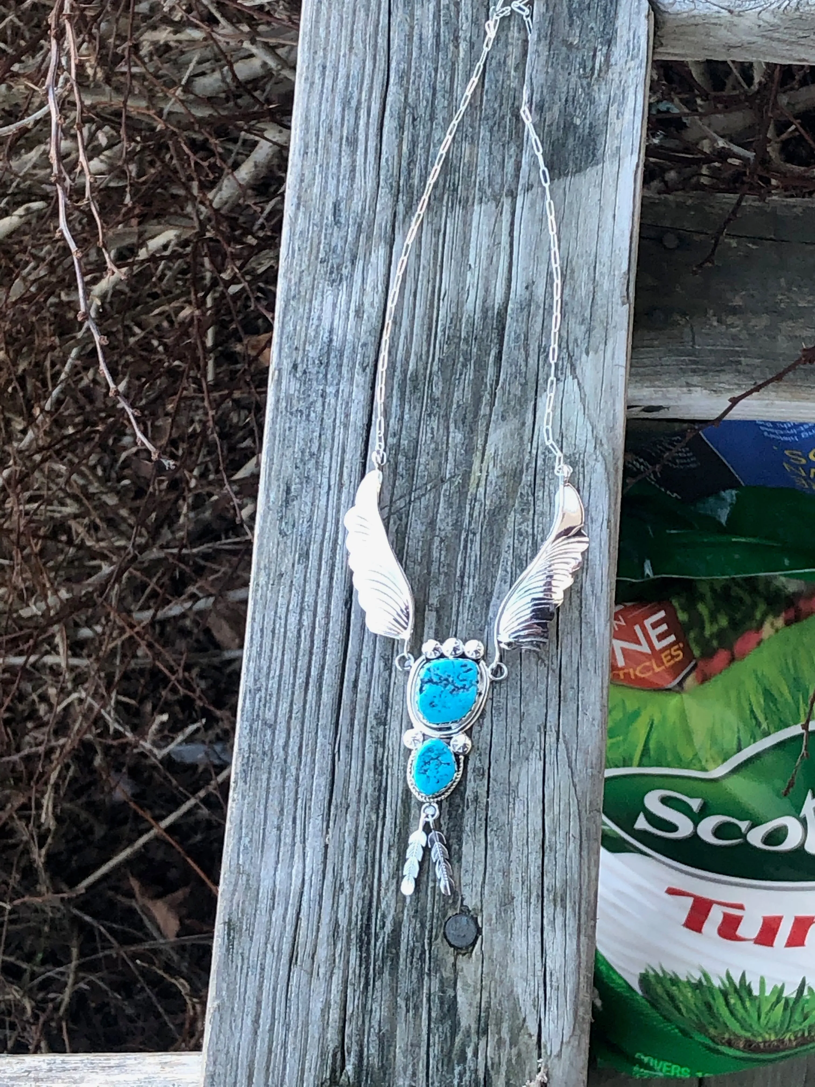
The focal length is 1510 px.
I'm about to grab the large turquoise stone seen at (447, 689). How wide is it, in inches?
1.0 in
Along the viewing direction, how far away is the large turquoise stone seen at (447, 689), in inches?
22.7 in
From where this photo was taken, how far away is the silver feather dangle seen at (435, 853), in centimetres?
57.0 cm
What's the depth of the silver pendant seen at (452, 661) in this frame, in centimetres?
58.0 cm
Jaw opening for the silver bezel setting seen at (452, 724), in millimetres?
34 mm
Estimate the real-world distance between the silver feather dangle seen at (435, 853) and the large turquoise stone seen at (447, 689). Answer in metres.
0.062 m
